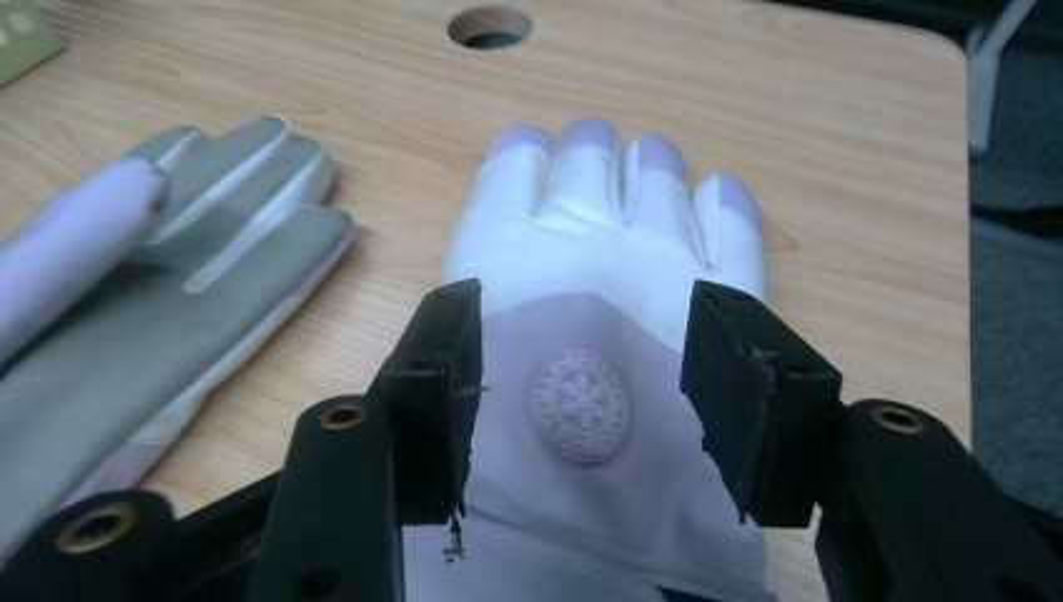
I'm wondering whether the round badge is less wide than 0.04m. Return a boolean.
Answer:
True
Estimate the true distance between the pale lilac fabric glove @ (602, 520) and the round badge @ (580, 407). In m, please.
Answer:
Around 0.025m.
